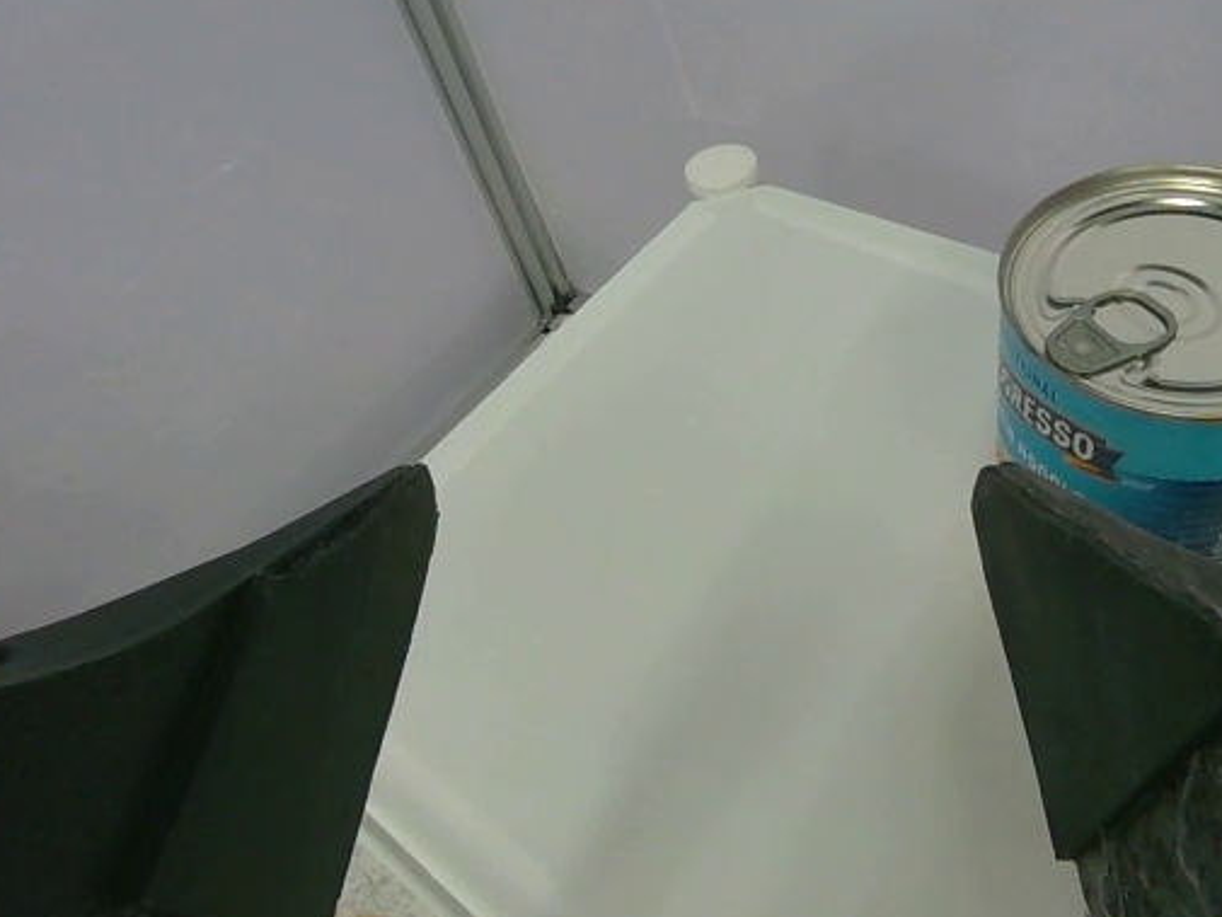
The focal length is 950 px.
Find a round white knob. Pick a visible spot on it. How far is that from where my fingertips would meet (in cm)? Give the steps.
Where the fingertips would meet: pixel (706, 483), depth ~ 14.9 cm
Round white knob: pixel (719, 168), depth ~ 45.7 cm
Ahead = object depth - fingertip depth = 45.7 - 14.9 = 30.8 cm
Right of the fingertips ~ 0.5 cm
Down from the fingertips ~ -11.3 cm
Distance = sqrt(ahead**2 + right**2 + down**2) = sqrt(30.8**2 + 0.5**2 + (-11.3)**2) = 32.8 cm
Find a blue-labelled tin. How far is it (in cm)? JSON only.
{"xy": [1184, 376], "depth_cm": 21.3}
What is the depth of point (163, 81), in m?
0.595
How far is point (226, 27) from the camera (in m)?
0.617
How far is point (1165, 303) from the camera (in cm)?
22.8
